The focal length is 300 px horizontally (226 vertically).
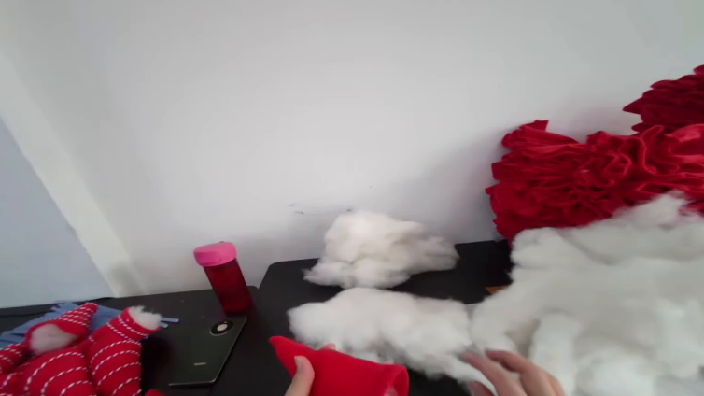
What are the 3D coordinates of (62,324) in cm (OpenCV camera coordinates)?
(-51.7, 30.0, 47.7)

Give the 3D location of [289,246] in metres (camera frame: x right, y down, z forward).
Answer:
(-0.174, 0.180, 0.788)

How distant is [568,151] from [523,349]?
1.375 feet

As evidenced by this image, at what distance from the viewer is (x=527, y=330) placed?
15.10 inches

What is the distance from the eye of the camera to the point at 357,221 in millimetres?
577

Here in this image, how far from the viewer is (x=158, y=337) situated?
20.74 inches

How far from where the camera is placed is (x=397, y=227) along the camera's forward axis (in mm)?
599

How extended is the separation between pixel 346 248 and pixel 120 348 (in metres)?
0.42

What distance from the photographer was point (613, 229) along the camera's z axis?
0.43m

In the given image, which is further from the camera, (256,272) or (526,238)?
(256,272)

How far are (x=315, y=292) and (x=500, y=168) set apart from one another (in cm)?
56.0

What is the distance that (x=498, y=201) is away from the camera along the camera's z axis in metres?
0.67

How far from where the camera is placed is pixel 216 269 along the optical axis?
550mm

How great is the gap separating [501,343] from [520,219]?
1.191 feet

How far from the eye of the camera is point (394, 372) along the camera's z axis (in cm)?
24.3

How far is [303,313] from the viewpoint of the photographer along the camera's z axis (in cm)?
47.3

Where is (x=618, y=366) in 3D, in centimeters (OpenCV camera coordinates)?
(29.9, 25.4, 33.5)

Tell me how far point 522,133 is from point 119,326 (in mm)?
911

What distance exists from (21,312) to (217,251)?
57.9 centimetres
